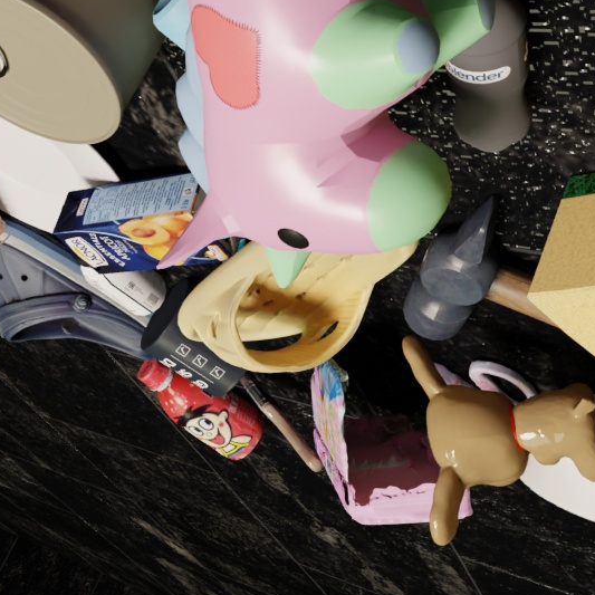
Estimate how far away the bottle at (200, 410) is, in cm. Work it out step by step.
Endpoints: (140, 366), (257, 445)
True span ≈ 14.5 cm
Span in the image = sqrt((257 - 140)^2 + (445 - 366)^2) = 141 px
Focal length ≈ 1020 px
Depth = focal length * true span / span in the image = 1020 * 14.5 / 141 = 104.9 cm
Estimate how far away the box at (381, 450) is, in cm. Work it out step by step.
Endpoints: (330, 361), (410, 524)
True span ≈ 14.1 cm
Span in the image = sqrt((410 - 330)^2 + (524 - 361)^2) = 182 px
Depth = focal length * true span / span in the image = 1020 * 14.1 / 182 = 79.0 cm
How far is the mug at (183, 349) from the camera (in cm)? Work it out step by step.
Endpoints: (168, 292), (226, 394)
True span ≈ 10.2 cm
Span in the image = sqrt((226 - 168)^2 + (394 - 292)^2) = 117 px
Depth = focal length * true span / span in the image = 1020 * 10.2 / 117 = 88.9 cm
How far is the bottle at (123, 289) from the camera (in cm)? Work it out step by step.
Endpoints: (85, 281), (166, 287)
True span ≈ 6.8 cm
Span in the image = sqrt((166 - 85)^2 + (287 - 281)^2) = 81 px
Depth = focal length * true span / span in the image = 1020 * 6.8 / 81 = 85.6 cm
